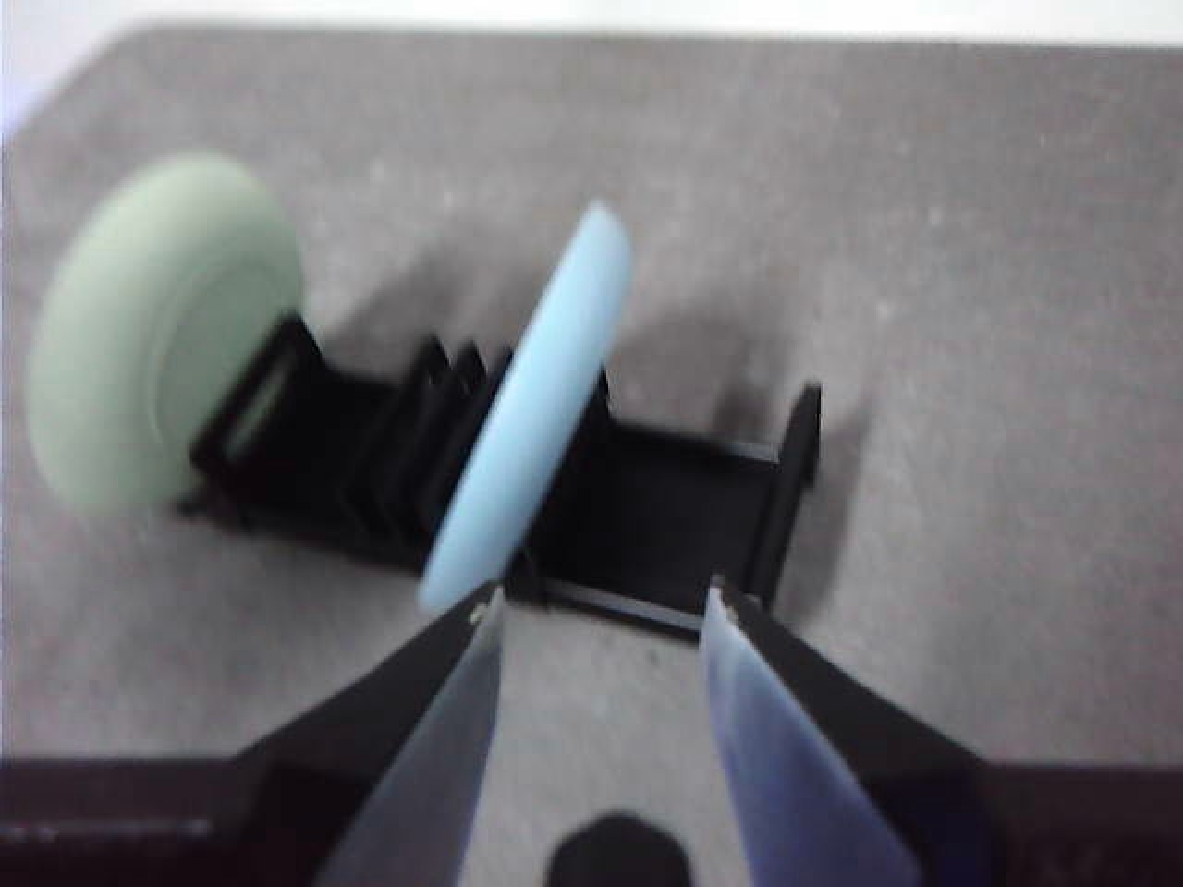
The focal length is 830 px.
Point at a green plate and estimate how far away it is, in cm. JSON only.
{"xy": [159, 352], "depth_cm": 38.8}
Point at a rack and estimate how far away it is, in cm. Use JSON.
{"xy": [646, 509], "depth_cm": 45.2}
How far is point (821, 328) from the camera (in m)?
0.504
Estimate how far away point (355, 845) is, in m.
0.072
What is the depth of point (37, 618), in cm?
48.7
